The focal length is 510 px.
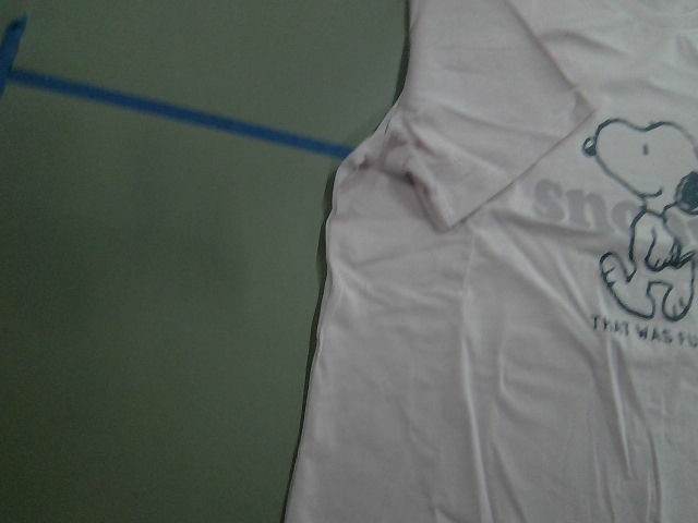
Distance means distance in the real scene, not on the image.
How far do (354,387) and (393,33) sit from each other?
24.9cm

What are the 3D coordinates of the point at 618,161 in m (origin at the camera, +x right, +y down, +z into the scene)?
(0.209, -0.080, 0.394)

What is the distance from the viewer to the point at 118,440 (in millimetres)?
279

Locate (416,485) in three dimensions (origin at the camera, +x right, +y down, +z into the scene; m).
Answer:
(0.041, 0.136, 0.312)

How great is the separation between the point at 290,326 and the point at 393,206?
0.105 metres

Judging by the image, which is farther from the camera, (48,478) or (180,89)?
(180,89)

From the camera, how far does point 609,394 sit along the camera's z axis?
356 mm

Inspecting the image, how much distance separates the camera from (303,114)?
0.336 m

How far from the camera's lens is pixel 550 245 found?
364 millimetres

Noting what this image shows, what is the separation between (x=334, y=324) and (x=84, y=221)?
0.519 feet

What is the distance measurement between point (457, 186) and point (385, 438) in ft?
0.569

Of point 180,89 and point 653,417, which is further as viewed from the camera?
point 653,417

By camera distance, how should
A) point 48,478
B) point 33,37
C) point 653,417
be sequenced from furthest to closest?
1. point 653,417
2. point 33,37
3. point 48,478

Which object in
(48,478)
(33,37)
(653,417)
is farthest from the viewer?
(653,417)

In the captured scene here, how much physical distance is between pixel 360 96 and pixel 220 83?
0.305 ft

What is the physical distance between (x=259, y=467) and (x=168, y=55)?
26.0cm

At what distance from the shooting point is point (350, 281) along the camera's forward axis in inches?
12.74

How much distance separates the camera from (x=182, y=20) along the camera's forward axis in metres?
0.327

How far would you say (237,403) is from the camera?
29.7 centimetres

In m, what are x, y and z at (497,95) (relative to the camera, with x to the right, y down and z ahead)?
(0.110, -0.125, 0.375)

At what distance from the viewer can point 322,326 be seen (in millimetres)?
315

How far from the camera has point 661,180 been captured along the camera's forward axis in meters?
0.401
